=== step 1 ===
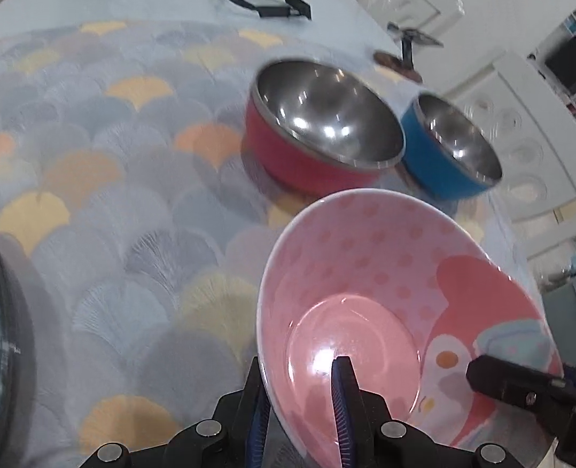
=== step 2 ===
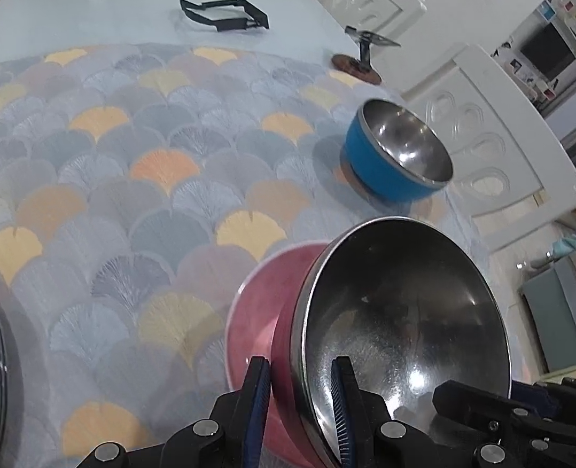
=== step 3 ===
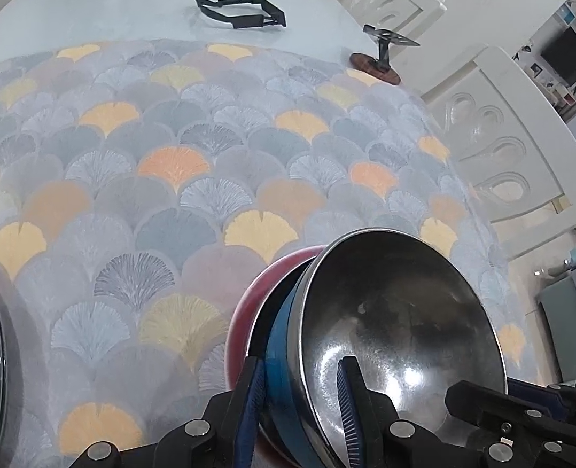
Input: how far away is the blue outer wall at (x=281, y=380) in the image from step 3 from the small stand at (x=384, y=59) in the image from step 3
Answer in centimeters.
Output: 52.2
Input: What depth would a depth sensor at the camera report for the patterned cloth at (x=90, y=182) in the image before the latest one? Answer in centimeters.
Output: 22.9
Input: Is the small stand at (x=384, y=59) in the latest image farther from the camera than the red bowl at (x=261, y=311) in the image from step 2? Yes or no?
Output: yes
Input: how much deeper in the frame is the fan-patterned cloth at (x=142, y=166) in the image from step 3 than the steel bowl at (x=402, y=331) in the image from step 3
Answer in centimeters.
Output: 8.4
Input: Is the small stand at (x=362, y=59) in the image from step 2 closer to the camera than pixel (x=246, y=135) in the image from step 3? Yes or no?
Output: no
